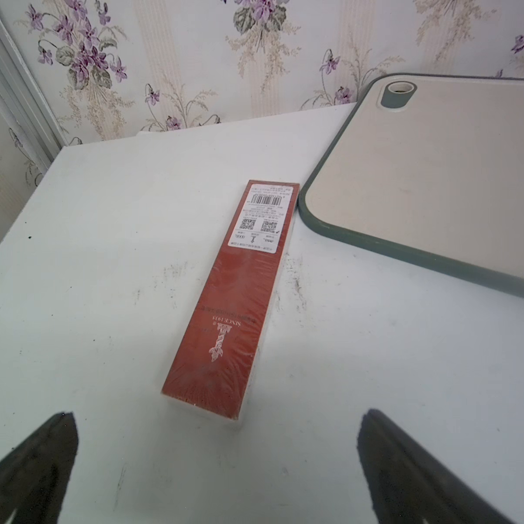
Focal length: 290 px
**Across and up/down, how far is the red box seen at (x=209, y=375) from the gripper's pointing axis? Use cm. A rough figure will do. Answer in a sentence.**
Go 1 centimeter left and 5 centimeters down.

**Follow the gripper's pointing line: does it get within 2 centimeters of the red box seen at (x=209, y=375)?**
No.

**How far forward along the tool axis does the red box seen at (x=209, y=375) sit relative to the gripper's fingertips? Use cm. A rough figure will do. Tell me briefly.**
7 centimeters or so.

